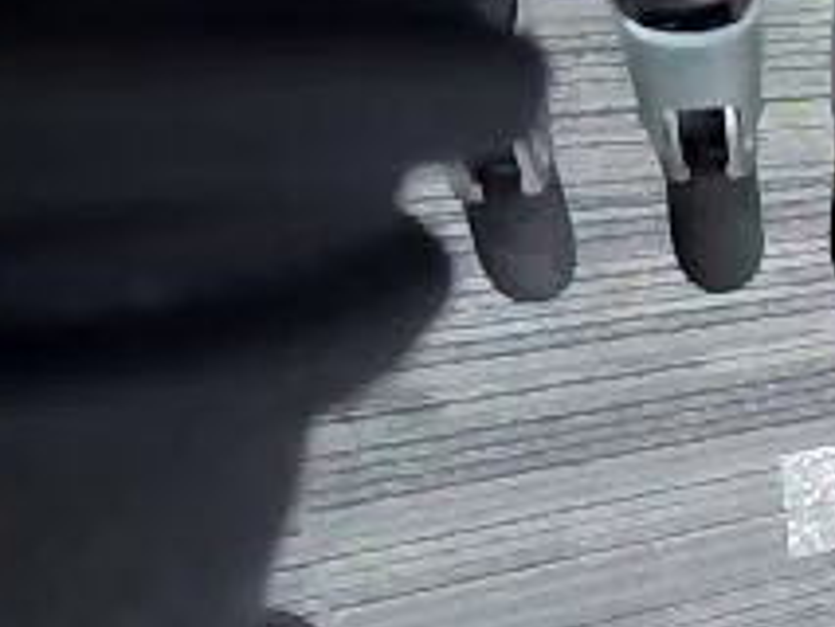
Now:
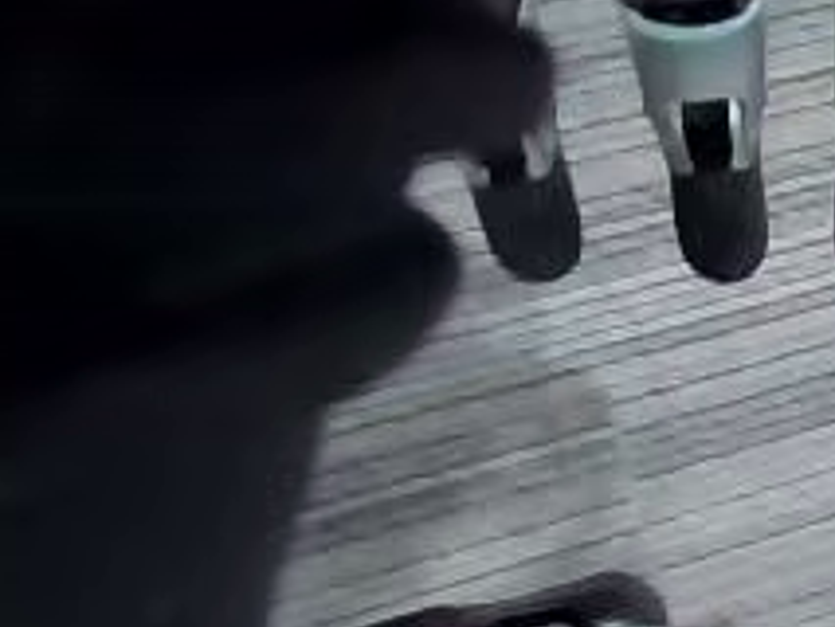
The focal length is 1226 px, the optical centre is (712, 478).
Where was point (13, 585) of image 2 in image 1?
on the gripper
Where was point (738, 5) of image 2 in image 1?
on the gripper
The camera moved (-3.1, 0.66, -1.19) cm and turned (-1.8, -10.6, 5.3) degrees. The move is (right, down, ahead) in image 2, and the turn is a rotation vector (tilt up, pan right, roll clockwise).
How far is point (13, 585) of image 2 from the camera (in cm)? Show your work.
Match in image 1: it moves with the camera, so can't triangulate
Estimated depth ~ 5.8 cm
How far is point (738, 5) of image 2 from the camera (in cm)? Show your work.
Match in image 1: it moves with the camera, so can't triangulate
Estimated depth ~ 15.0 cm
